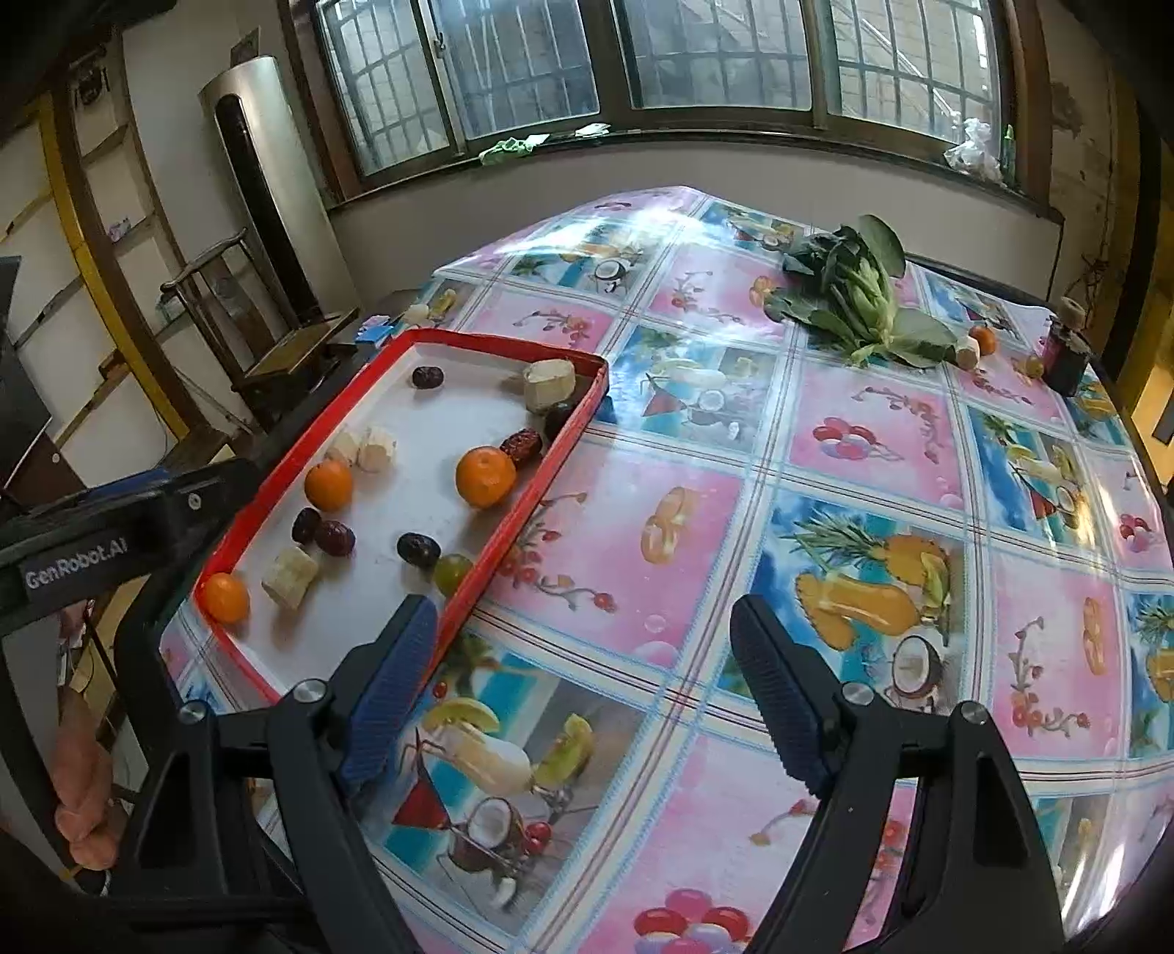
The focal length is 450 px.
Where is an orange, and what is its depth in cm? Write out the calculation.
Location: (486, 472)
Edge pixels: (462, 497), (506, 454)
Size in pixels = sqrt((506 - 462)^2 + (497 - 454)^2) = 62 px
Physical size ≈ 3.4 cm
Depth = focal length * physical size / size in pixels = 450 * 3.4 / 62 = 24.7 cm
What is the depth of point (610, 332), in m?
0.361
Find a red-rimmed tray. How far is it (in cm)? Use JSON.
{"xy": [475, 409], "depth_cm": 31.9}
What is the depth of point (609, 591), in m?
0.215
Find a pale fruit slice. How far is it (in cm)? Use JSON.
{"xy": [291, 574], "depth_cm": 21.9}
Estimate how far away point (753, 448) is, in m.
0.260
